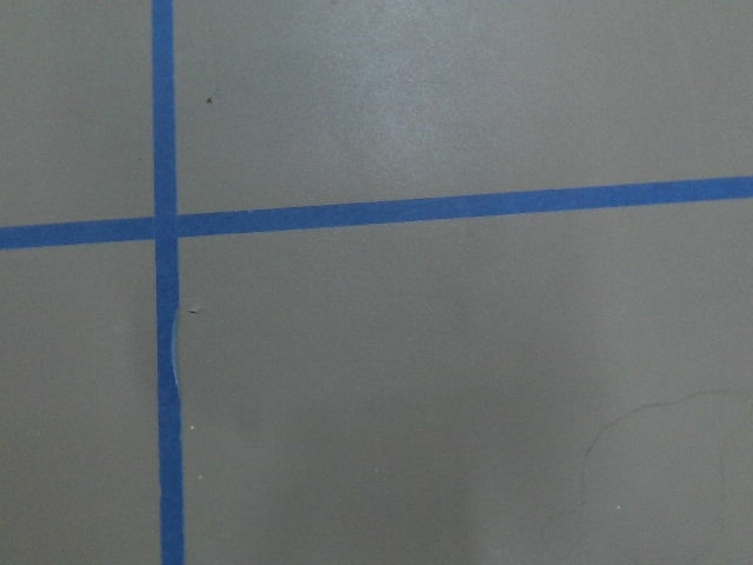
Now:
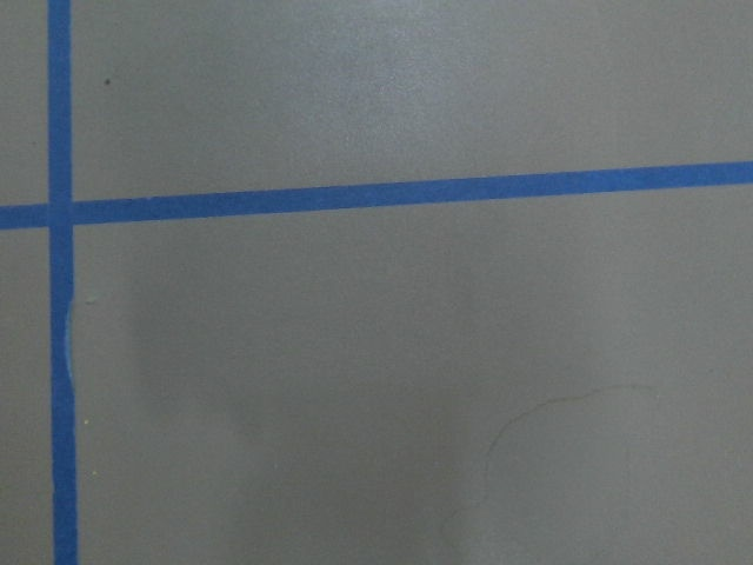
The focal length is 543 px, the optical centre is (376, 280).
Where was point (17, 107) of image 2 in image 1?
[123, 126]
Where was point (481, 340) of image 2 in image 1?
[575, 346]
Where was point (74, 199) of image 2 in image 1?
[178, 213]
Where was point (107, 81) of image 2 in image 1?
[209, 100]
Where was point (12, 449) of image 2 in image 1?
[120, 454]
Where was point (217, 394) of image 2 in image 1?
[317, 400]
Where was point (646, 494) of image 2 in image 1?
[742, 499]
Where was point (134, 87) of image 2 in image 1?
[234, 105]
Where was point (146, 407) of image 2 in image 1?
[249, 413]
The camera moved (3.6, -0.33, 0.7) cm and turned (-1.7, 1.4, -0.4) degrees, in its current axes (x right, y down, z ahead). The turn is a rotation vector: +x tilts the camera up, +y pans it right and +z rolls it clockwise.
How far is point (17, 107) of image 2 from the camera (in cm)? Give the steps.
In image 1: (123, 126)
Lens distortion: small
With the camera's turn undone = (123, 126) rotated by (1.7, -1.4, 0.4) degrees = (105, 105)
Parallax in x = 105 - 17 = 88 px
Pixels from centre = 105 - 376 = -271 px
Depth = (focal length * move right - pixels from centre * move ahead) / parallax = (543 * 3.6 - (-271) * 0.7) / 88 = (1954.8 - (-189.7)) / 88 = 2144.5 / 88 = 24.4 cm
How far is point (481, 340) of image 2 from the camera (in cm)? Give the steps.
In image 1: (575, 346)
Lens distortion: small
With the camera's turn undone = (575, 346) rotated by (1.7, -1.4, 0.4) degrees = (559, 331)
Parallax in x = 559 - 481 = 78 px
Pixels from centre = 559 - 376 = 183 px
Depth = (focal length * move right - pixels from centre * move ahead) / parallax = (543 * 3.6 - 183 * 0.7) / 78 = (1954.8 - 128.1) / 78 = 1826.7 / 78 = 23.4 cm
